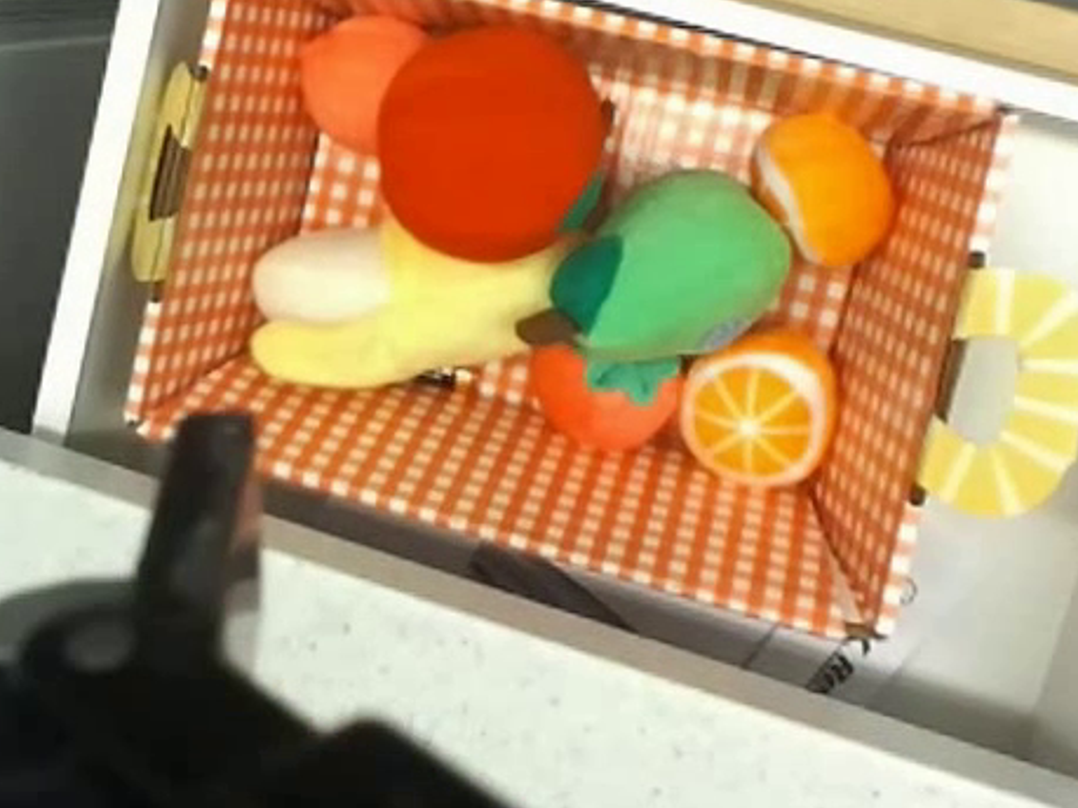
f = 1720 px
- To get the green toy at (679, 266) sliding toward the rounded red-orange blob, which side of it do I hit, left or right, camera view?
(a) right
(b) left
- a
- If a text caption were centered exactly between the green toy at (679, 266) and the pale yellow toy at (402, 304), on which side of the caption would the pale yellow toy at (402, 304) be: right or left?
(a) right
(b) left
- b
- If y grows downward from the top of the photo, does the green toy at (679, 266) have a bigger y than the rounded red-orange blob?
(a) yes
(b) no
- a
